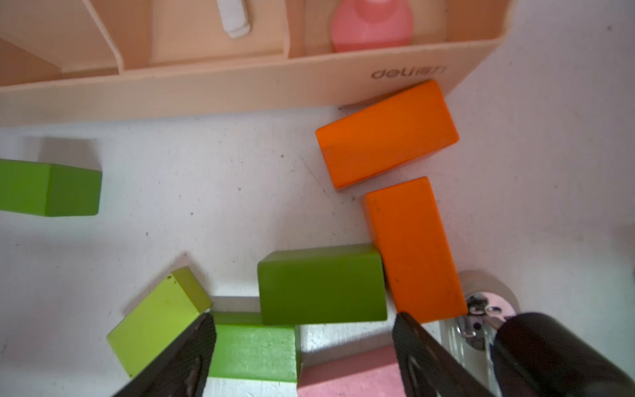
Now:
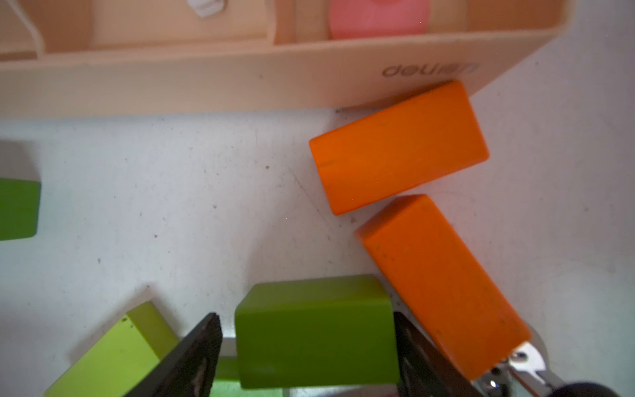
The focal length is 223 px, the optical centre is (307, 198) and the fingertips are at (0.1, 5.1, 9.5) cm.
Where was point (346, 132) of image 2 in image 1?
[344, 122]
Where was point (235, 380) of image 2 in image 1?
[257, 326]
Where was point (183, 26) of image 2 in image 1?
[218, 45]
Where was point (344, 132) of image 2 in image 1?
[343, 123]
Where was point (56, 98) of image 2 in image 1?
[123, 103]
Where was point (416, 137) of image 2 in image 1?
[399, 125]
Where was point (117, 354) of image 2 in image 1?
[163, 305]
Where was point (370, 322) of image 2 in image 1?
[364, 273]
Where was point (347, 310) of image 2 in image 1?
[345, 263]
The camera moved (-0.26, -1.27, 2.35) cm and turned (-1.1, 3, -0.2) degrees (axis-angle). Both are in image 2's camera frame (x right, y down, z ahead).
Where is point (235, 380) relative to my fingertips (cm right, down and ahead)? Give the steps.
Match in image 1: (257, 326)
Lens distortion: small
Without the rotation = (257, 326) rotated by (1.1, -3, 0.2) degrees = (245, 322)
Parallax in y = 322 - 380 = -58 px
Pixels from centre = 322 - 198 = 124 px
Depth = (focal length · move down - pixels from centre · move ahead) / parallax = (223 · (-1.27) - 124 · 2.35) / (-58) = (-283.21 - 291.4) / (-58) = -574.61 / (-58) = 9.9 cm
Right of the camera ≈ -3.2 cm
Down from the camera ≈ 7.6 cm
From the fingertips = (right, down, depth) - fingertips = (-3.2, 7.6, 9.9) - (0.1, 5.1, 9.5) = (-3.3, 2.5, 0.4) cm
Is that point where the fingertips would close? no
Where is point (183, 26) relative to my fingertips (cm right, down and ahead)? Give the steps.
Match in image 1: (218, 45)
Lens distortion: small
Without the rotation = (218, 45) rotated by (1.1, -3, 0.2) degrees = (203, 35)
Parallax in x = 203 - 183 = 20 px
Pixels from centre = 203 - 307 = -104 px
Depth = (focal length · move right - pixels from centre · move ahead) / parallax = (223 · (-0.26) - (-104) · 2.35) / 20 = (-57.98 - (-244.4)) / 20 = 186.42 / 20 = 9.3 cm
Right of the camera ≈ -5.2 cm
Down from the camera ≈ -6.7 cm
From the fingertips = (right, down, depth) - fingertips = (-5.2, -6.7, 9.3) - (0.1, 5.1, 9.5) = (-5.3, -11.8, -0.2) cm
Is that point where the fingertips would close? no
